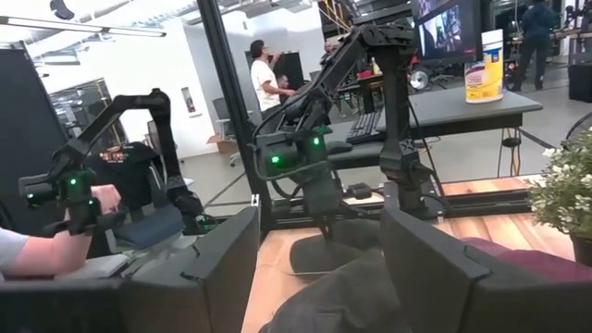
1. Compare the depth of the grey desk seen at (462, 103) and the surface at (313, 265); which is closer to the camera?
surface at (313, 265)
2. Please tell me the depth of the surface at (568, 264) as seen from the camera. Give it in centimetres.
41
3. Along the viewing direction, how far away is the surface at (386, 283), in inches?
16
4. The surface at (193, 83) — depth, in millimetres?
5336
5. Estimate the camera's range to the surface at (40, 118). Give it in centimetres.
191
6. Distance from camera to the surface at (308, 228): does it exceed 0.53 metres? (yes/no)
yes
